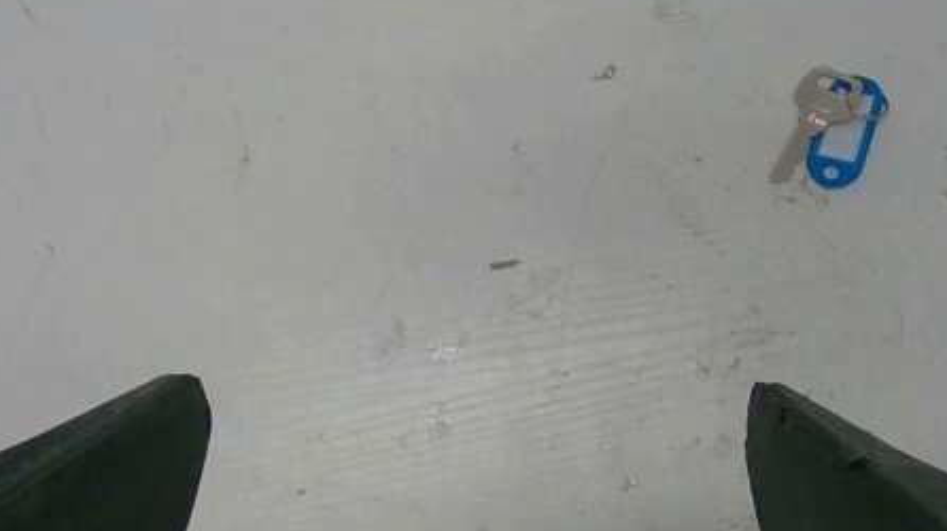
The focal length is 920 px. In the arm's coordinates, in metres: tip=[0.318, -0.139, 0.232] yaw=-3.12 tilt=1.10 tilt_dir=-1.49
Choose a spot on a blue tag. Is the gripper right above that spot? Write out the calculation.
Blue tag: pixel (831, 173)
Spot straight below the gripper: (553, 450)
Offset right in the picture ≈ 0.112 m
Offset up in the picture ≈ 0.111 m
Picture right, in the arm's axes = (cos(yaw), sin(yaw)) = (cos(-3.12), sin(-3.12)) = (-1.000, -0.022)
Picture up, in the arm's axes = (-sin(yaw), cos(yaw)) = (0.022, -1.000)
Move = offset right × picture right + offset up × picture up = 0.112 × (-1.000, -0.022) + 0.111 × (0.022, -1.000) = (-0.110, -0.113) m
Target = tip + move = (0.318, -0.139) + (-0.110, -0.113) = (0.208, -0.252) m
Distance to move = √((-0.110)² + (-0.113)²) = 0.158 m
Lined up (within 0.02 m)? 0.158 ≥ 0.02, so no
